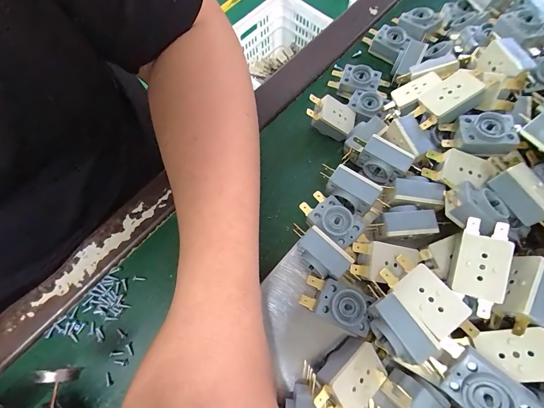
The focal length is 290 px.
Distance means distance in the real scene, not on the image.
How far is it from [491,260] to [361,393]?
0.365 ft

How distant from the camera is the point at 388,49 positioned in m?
0.306

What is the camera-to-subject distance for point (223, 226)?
6.94 inches

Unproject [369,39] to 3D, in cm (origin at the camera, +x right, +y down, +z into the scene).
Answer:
(10.6, -17.9, 31.4)

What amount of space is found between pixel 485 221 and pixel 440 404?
0.110 meters

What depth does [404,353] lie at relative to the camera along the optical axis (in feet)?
0.536

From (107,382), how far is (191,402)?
0.126 meters

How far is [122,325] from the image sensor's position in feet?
0.747

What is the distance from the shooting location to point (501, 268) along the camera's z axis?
0.557ft

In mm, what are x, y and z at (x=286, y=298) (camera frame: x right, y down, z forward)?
(10, 70, 214)

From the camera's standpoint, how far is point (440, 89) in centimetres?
22.6

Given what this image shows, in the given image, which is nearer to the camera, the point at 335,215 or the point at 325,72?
the point at 335,215

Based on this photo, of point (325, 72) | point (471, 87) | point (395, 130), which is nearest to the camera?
point (471, 87)

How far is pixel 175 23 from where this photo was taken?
21.1 centimetres

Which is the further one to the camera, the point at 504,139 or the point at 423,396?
the point at 504,139

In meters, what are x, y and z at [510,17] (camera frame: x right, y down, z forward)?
(0.214, -0.167, 0.259)

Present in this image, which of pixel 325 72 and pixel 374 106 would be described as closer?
pixel 374 106

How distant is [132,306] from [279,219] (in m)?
0.140

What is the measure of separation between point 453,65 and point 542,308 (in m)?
0.196

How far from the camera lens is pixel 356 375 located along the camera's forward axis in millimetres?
172

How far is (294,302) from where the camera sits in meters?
0.214

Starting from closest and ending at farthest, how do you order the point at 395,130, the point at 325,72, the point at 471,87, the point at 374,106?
the point at 471,87 < the point at 395,130 < the point at 374,106 < the point at 325,72

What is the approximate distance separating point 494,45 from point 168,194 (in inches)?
11.83
